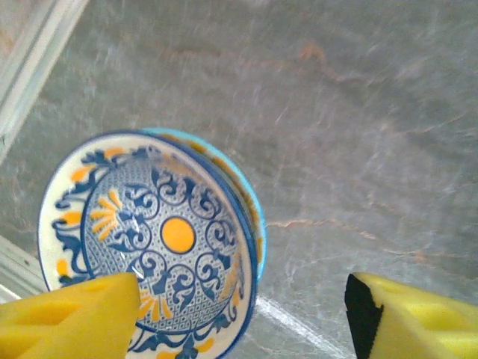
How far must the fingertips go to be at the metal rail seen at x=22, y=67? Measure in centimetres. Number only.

28.2

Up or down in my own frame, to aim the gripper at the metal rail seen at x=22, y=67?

up

